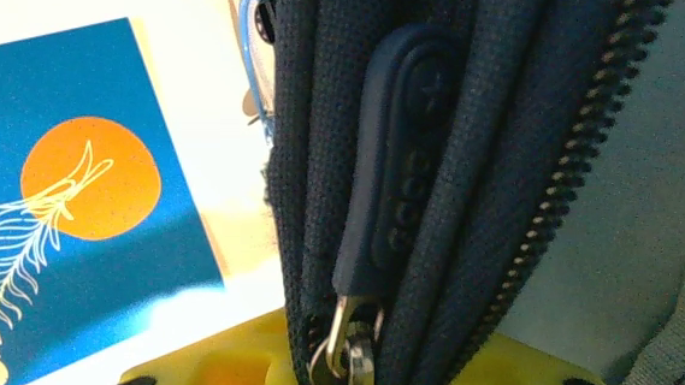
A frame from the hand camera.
Find: distance between gripper tips and the zip @ (340, 380). ~0.027 metres
to get to the bag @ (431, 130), which way does the gripper go and how far on each axis Right 0.008 metres / up 0.050 metres / back 0.017 metres
